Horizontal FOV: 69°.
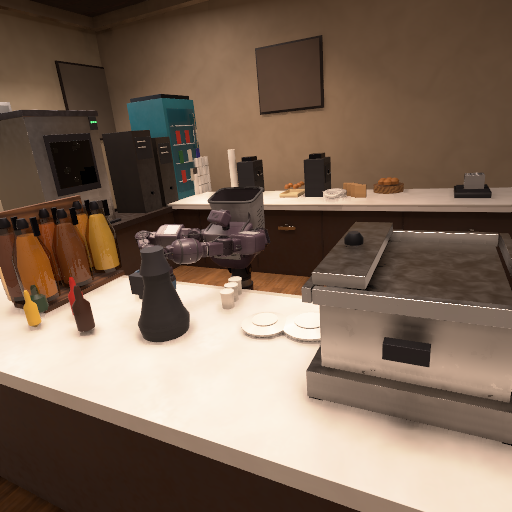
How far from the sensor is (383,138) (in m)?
5.419

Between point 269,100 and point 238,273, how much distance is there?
428.1 cm

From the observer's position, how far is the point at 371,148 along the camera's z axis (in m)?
5.532

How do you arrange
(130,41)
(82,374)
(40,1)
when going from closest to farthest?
(82,374) → (40,1) → (130,41)

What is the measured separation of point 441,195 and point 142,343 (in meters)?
3.774

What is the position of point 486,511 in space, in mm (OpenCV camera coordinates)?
(516, 572, 835)

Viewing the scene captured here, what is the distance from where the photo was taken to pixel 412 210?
3.887 meters

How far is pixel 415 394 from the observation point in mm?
1070

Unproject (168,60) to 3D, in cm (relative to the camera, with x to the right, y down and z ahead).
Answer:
(-152.6, -341.0, 650.9)

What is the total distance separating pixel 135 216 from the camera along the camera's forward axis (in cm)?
474.3

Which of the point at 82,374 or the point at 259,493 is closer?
the point at 259,493

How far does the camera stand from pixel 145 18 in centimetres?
644.4

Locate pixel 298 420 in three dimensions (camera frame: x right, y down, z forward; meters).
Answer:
(0.130, 0.505, 1.145)

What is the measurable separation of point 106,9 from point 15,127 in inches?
154.62

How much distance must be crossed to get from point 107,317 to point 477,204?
3479 millimetres

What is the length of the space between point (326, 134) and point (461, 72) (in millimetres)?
1886

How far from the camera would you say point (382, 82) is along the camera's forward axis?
519.7 centimetres

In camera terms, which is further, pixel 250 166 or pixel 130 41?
pixel 130 41

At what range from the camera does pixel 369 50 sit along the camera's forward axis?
16.870 ft

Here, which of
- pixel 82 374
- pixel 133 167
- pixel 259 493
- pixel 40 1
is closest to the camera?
pixel 259 493

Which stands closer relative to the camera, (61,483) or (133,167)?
(61,483)

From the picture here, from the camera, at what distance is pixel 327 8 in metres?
5.200

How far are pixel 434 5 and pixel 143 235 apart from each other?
4767 mm
